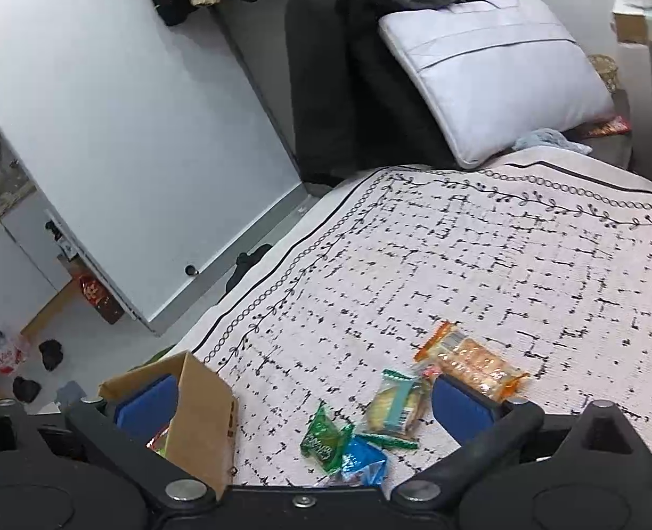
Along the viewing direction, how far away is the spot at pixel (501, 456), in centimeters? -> 6.6
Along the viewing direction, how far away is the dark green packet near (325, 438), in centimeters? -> 31.6
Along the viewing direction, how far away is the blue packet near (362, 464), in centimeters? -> 28.8
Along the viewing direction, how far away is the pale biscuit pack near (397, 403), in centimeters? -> 32.2
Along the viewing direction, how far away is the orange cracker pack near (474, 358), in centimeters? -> 31.5
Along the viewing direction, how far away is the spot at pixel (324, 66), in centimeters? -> 58.0
